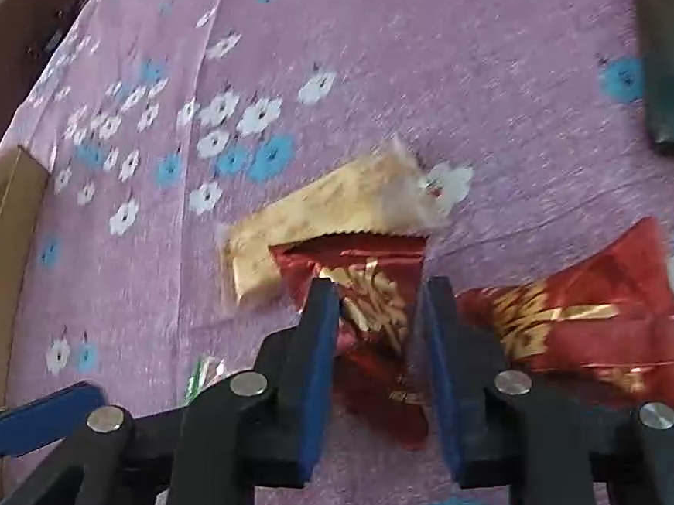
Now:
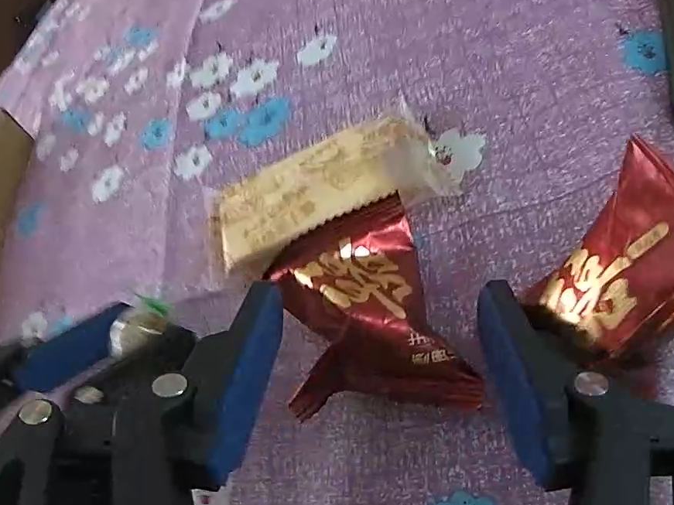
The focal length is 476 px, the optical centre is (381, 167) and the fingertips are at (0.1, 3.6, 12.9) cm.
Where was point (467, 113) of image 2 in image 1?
[456, 146]
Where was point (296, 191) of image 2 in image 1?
[300, 225]
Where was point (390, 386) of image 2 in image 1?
[389, 401]
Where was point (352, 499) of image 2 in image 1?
out of view
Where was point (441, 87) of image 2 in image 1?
[432, 123]
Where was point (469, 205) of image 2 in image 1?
[457, 234]
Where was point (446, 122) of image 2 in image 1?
[437, 156]
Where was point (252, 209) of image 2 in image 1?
[260, 242]
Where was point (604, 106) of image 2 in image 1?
[584, 135]
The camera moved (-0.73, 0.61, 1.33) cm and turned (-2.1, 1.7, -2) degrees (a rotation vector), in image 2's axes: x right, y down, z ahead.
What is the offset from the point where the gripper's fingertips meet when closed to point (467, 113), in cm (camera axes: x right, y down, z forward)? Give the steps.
Match in image 1: (456, 146)
Lens distortion: small
Without the rotation = (456, 146) rotated by (2.1, -1.7, 2) degrees = (443, 131)
Shift in x = 443 - 467 = -24 px
Pixels from centre = 443 - 381 = 62 px
Depth = (focal length * move right - pixels from centre * move ahead) / shift = (476 * (-0.73) - 62 * 1.33) / (-24) = (-347.48 - 82.46) / (-24) = -429.94 / (-24) = 17.9 cm
Right of the camera = (x - centre x) * depth / focal length = (467 - 381) * 17.9 / 476 = 3.2 cm
Down from the camera = (y - centre y) * depth / focal length = (113 - 167) * 17.9 / 476 = -2.0 cm
Offset = (right, down, depth) - fingertips = (3.2, -2.0, 17.9) - (0.1, 3.6, 12.9) = (3.1, -5.6, 5.0) cm
Is that point where the fingertips would close? no
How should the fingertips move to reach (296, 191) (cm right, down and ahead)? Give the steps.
Match in image 1: (300, 225)
Lens distortion: small
Without the rotation = (300, 225) rotated by (2.1, -1.7, 2) degrees = (284, 205)
Shift in y = 205 - 191 = 14 px
Pixels from centre = 205 - 167 = 38 px
Depth = (focal length * move down - pixels from centre * move ahead) / shift = (476 * 0.61 - 38 * 1.33) / 14 = (290.36 - 50.54) / 14 = 239.82 / 14 = 17.1 cm
Right of the camera = (x - centre x) * depth / focal length = (296 - 381) * 17.1 / 476 = -3.1 cm
Down from the camera = (y - centre y) * depth / focal length = (191 - 167) * 17.1 / 476 = 0.9 cm
Offset = (right, down, depth) - fingertips = (-3.1, 0.9, 17.1) - (0.1, 3.6, 12.9) = (-3.2, -2.7, 4.2) cm
Is that point where the fingertips would close? no
